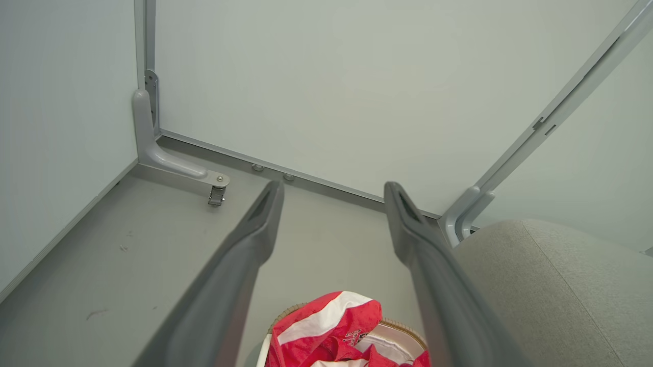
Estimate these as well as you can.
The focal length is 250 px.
### Checking: how far is pixel (x=534, y=250) from my camera right now?
About 47.0 centimeters.

### Which one is deeper in the image, pixel (x=66, y=14) or pixel (x=240, y=107)?
Pixel (x=240, y=107).

### Camera-to-pixel (x=394, y=89) range?
About 61.2 centimeters.

### What distance is pixel (x=90, y=94) from the camera at?
About 37.2 centimeters.

